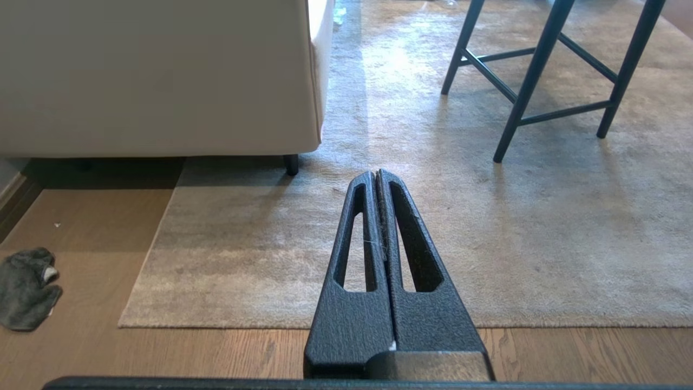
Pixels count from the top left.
depth reading for the surface at (315, 229) (mm): 901
the surface at (651, 236)/the surface at (157, 362) closer to camera: surface at (157, 362)
the surface at (24, 279) distance from viewpoint (mm): 785
the surface at (113, 355) observed depth (mm): 726
